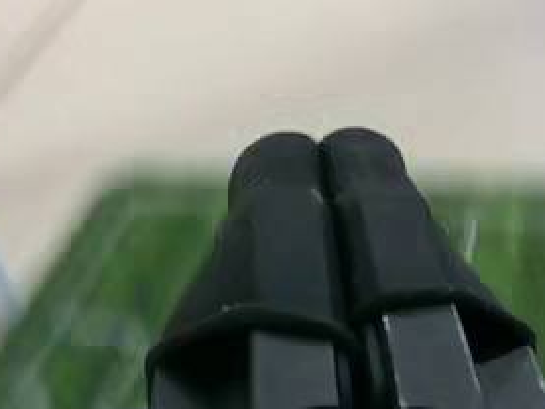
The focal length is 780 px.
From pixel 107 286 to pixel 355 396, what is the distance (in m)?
0.173

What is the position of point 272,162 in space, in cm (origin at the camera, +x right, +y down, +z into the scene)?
(0.0, -0.5, 8.9)

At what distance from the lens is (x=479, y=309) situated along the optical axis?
0.067 m

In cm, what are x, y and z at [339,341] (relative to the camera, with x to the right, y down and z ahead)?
(0.5, 1.1, 6.3)

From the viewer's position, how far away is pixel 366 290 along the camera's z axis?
0.068 m

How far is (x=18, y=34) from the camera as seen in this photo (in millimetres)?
403

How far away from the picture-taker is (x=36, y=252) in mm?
251

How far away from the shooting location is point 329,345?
0.063 meters

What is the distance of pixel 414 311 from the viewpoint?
6.6 cm

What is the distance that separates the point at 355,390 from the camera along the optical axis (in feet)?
0.210

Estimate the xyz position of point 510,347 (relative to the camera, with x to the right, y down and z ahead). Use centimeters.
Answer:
(2.0, 1.2, 6.8)

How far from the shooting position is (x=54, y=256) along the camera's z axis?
247 mm

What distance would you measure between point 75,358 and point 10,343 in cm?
2.5

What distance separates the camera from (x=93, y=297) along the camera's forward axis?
22.7cm
